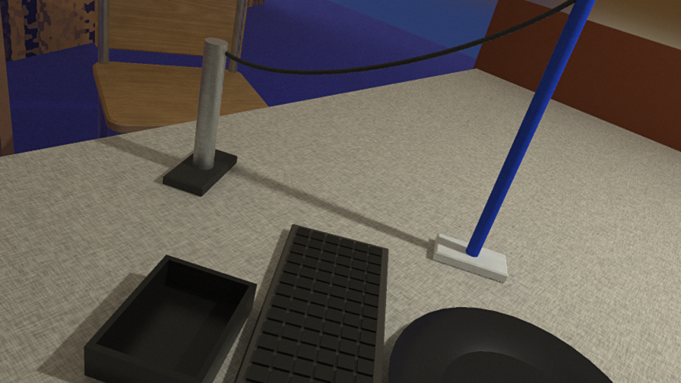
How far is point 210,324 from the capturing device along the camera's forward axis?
1.628 feet

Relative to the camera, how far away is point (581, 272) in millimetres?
747

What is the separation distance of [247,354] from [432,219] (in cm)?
40.5

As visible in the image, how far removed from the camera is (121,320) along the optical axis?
44.7 cm

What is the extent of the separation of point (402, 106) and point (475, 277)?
0.627 metres

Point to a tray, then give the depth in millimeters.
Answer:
(172, 327), 482 millimeters

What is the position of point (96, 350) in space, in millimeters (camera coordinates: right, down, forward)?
(-194, 127, 405)

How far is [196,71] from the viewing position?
1.563 metres

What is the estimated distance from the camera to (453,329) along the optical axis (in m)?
0.558

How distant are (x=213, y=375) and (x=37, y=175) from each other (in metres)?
0.387

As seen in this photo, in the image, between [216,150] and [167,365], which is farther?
[216,150]

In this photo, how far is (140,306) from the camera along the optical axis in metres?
0.479

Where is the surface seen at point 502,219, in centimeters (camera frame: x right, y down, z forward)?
(26.5, 4.6, 83.3)

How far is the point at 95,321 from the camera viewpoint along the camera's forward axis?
471 mm

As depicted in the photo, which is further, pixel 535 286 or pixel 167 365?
pixel 535 286

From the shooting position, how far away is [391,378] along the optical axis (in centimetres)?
47.4

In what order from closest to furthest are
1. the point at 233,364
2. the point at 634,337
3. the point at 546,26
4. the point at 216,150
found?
the point at 233,364 < the point at 634,337 < the point at 216,150 < the point at 546,26

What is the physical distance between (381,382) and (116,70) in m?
1.277
